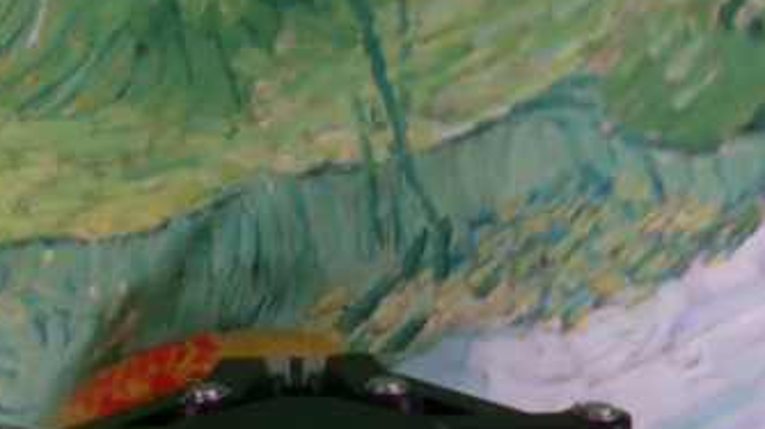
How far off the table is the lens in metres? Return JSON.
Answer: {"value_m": 0.440}
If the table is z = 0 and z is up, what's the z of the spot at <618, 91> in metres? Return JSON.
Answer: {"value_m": 0.000}
